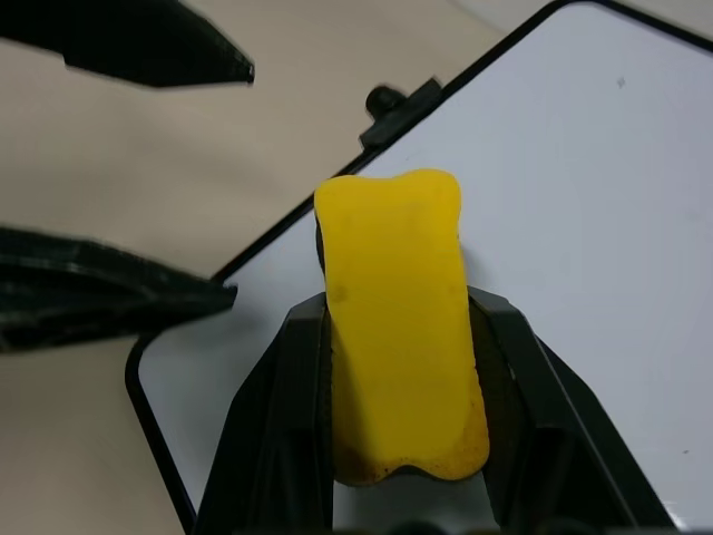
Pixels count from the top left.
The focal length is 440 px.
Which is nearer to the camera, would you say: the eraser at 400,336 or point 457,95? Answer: the eraser at 400,336
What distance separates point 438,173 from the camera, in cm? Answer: around 10.4 cm
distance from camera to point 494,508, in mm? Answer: around 76 mm
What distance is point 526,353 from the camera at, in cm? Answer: around 7.2 cm
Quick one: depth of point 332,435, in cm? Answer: around 8.0 cm
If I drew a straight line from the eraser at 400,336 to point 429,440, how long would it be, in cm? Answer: around 2.0 cm
